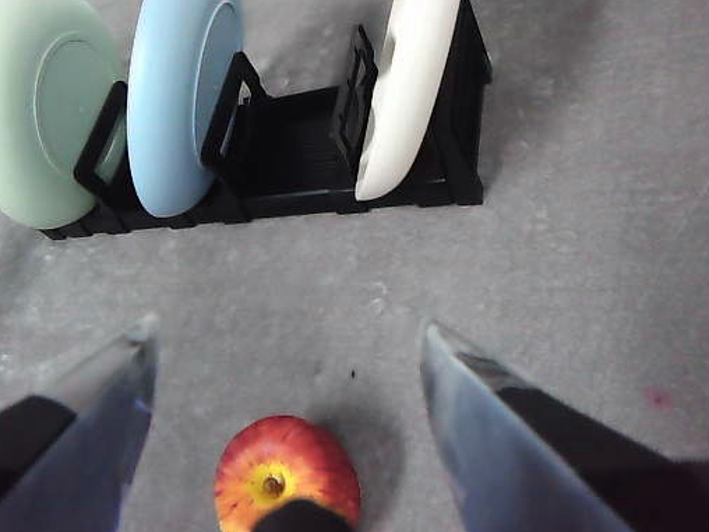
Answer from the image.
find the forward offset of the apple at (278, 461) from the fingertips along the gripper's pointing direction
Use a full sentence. The forward distance from the fingertips along the tool axis to the apple at (278, 461) is 0.127 m.
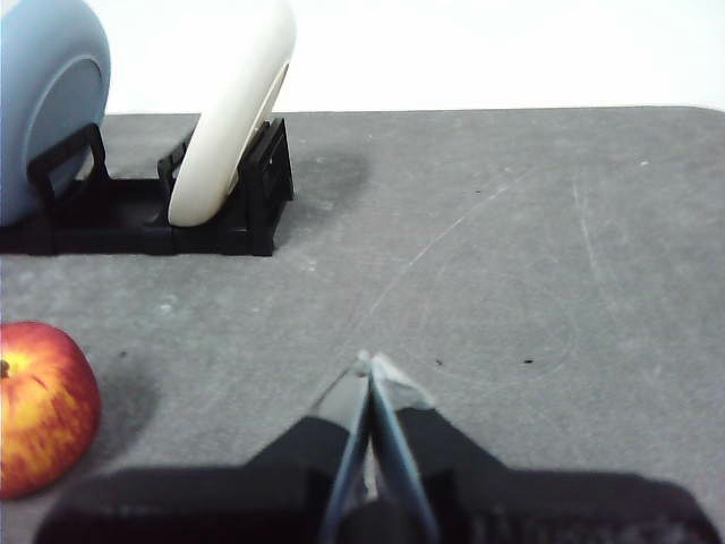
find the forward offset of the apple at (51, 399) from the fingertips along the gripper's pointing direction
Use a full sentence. The forward distance from the fingertips along the tool axis to the apple at (51, 399) is 0.072 m.
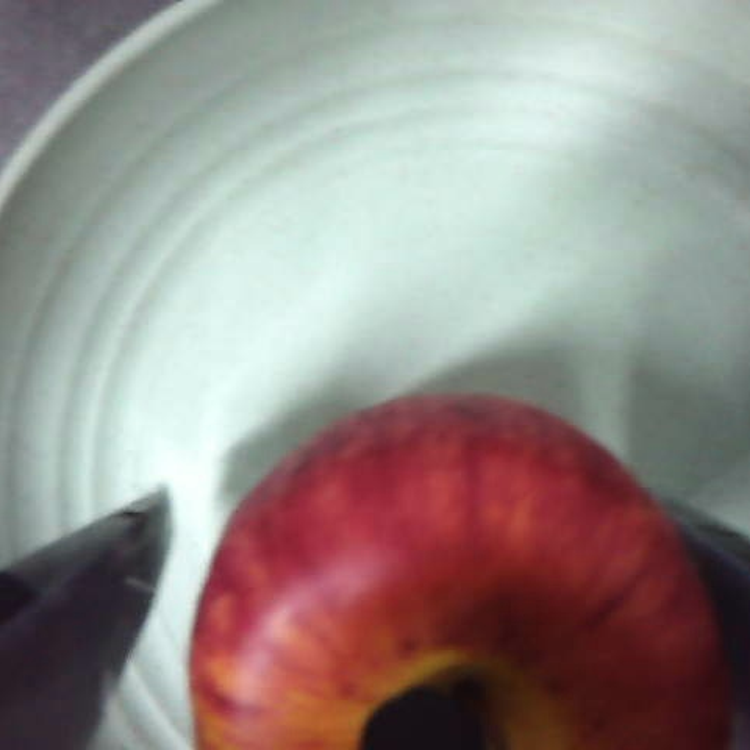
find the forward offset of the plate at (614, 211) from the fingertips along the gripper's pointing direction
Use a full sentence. The forward distance from the fingertips along the tool axis to the plate at (614, 211) is 0.011 m.
